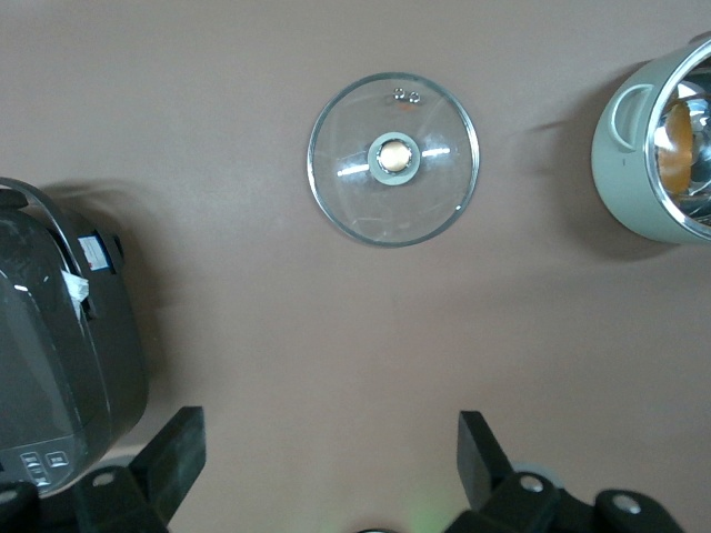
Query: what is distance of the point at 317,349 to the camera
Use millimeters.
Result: approximately 659 millimeters
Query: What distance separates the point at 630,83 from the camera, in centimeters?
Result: approximately 53.7 centimeters
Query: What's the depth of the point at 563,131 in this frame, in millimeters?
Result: approximately 602 millimeters
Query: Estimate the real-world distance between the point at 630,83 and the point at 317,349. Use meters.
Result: approximately 0.553 meters
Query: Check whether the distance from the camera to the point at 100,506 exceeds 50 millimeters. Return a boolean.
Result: true
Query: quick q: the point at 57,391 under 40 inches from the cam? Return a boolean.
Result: true
